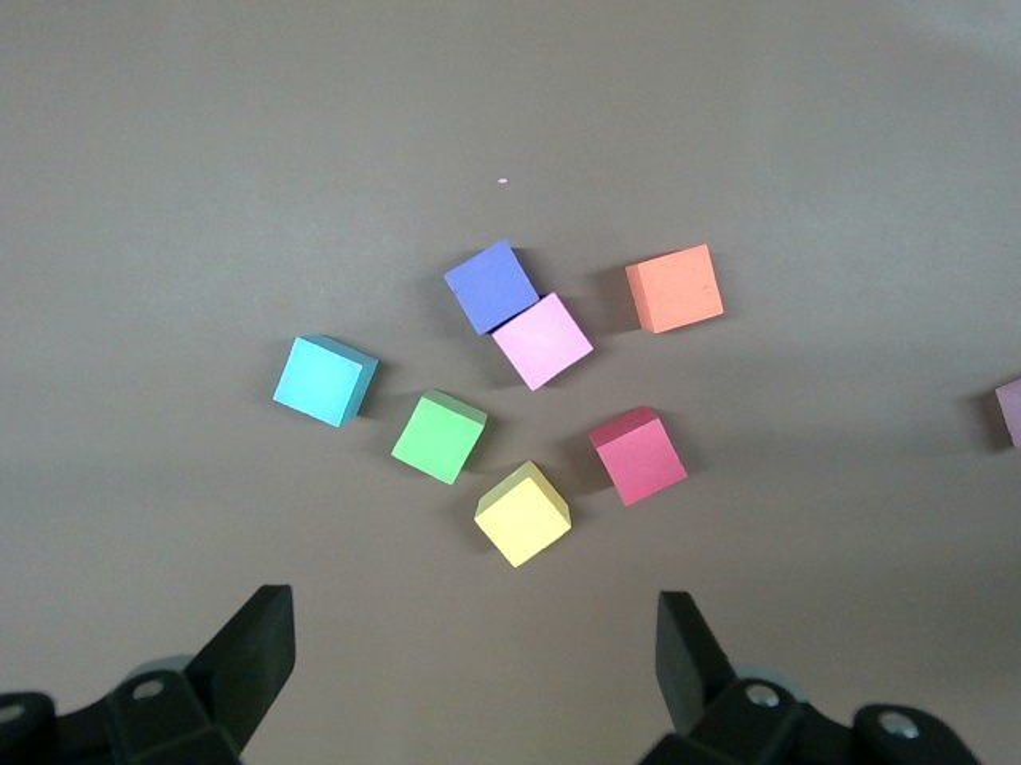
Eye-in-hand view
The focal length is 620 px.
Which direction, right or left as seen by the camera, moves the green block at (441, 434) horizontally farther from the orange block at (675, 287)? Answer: left
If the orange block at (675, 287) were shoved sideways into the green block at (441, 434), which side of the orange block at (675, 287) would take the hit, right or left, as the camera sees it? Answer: left
